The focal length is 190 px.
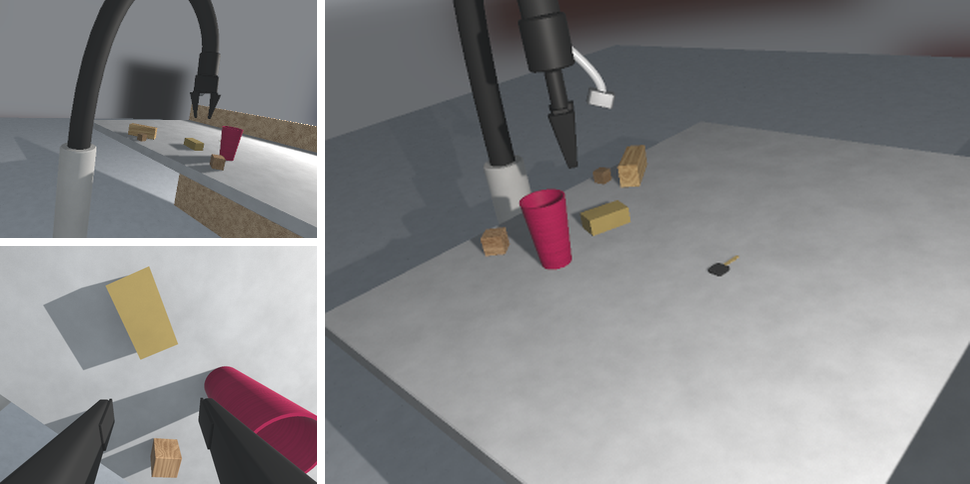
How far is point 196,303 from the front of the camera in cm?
19.9

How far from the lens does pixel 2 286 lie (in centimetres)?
17.8

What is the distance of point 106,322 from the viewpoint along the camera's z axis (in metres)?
0.198

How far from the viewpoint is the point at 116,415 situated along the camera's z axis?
241 mm

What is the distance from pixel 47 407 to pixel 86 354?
0.282 feet

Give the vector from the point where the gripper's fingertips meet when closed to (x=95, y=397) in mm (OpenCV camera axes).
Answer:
(-77, 16, 131)

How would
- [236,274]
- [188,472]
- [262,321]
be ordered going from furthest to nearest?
[188,472] → [262,321] → [236,274]

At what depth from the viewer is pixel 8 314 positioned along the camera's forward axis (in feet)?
0.613

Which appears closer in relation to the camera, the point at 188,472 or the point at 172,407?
the point at 172,407

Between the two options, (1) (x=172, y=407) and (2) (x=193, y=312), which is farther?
(1) (x=172, y=407)

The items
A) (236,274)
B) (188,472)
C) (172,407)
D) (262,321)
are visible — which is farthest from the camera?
(188,472)

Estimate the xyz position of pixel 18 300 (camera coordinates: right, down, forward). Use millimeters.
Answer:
(-138, -64, 183)

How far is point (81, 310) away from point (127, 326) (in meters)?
0.058

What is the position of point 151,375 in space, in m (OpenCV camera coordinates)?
(-0.008, 0.012, 0.225)

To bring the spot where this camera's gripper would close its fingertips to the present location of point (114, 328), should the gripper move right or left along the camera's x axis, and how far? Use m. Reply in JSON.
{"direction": "left", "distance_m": 0.047}

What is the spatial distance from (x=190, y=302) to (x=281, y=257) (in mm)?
102

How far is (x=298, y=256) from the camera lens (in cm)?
19.1

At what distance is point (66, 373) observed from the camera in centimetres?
21.4

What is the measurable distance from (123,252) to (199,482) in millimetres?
337

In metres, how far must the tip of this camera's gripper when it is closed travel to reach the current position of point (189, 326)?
0.133

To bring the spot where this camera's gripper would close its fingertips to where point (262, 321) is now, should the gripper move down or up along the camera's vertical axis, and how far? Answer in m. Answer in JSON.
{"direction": "up", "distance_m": 0.073}

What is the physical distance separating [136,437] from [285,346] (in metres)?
0.225

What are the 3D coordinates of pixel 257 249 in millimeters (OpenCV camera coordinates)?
(98, -115, 185)

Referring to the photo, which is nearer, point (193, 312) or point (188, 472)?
point (193, 312)

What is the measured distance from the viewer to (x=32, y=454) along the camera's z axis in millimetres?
1229

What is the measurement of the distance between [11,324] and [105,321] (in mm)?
95

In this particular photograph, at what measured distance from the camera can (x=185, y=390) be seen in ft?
0.774
